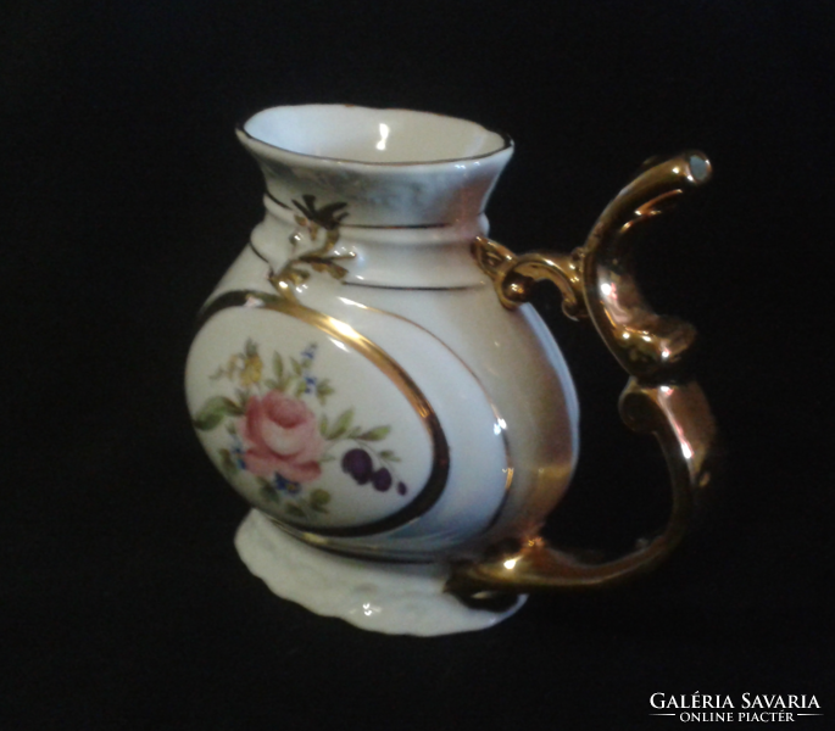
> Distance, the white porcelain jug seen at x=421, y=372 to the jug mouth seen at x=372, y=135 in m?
approx 0.075 metres
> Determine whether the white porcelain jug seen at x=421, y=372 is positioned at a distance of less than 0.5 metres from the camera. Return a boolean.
True
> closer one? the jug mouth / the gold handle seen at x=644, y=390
The gold handle, I think.
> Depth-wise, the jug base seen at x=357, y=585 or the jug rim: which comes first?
The jug rim is in front.
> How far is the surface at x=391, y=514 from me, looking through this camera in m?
That's 0.321 metres.
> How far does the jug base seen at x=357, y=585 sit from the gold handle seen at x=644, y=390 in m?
They're about 0.090 metres apart.
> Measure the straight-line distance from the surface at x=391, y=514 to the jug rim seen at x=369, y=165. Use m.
I'd say 0.078 metres.
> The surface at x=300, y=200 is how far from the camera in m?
Looks like 0.319 metres.
